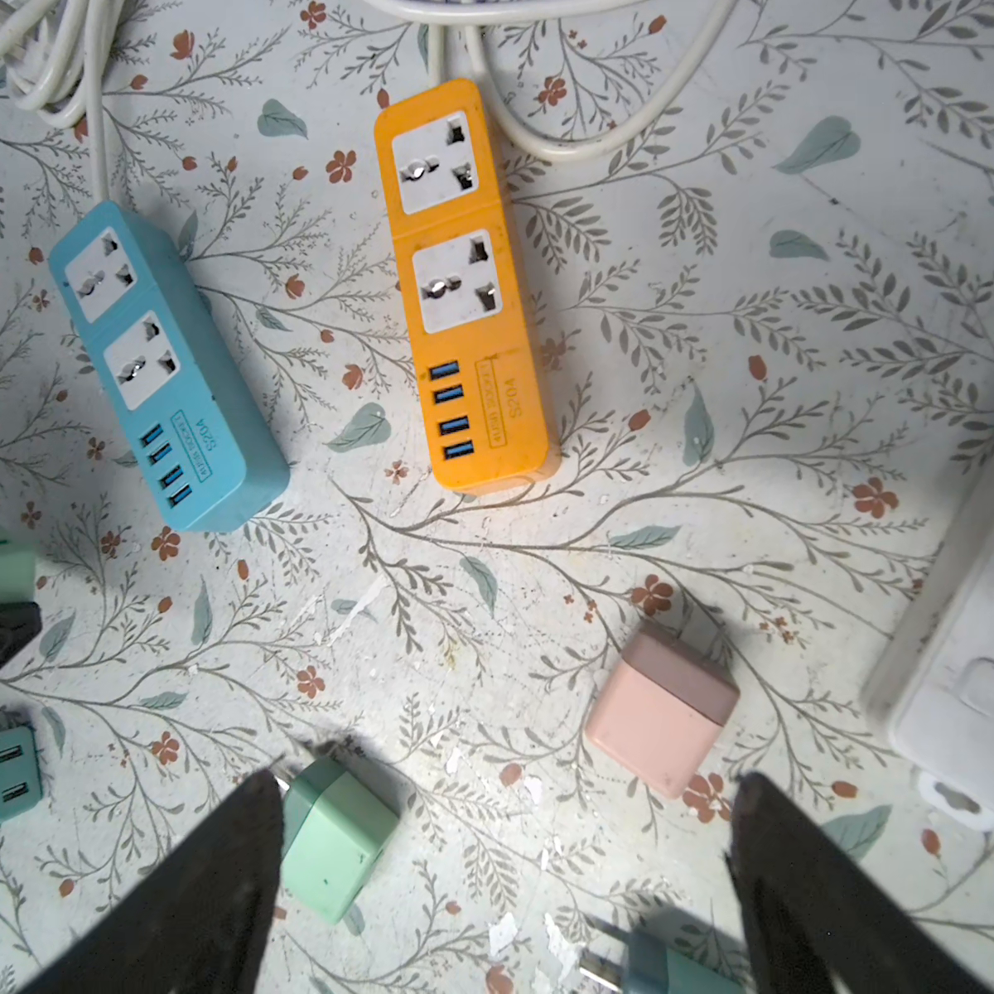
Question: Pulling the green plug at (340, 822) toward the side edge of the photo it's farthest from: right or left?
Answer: right

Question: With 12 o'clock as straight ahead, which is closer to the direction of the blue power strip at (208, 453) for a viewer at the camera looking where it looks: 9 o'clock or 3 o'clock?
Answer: 9 o'clock

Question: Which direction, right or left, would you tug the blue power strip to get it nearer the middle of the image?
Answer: right

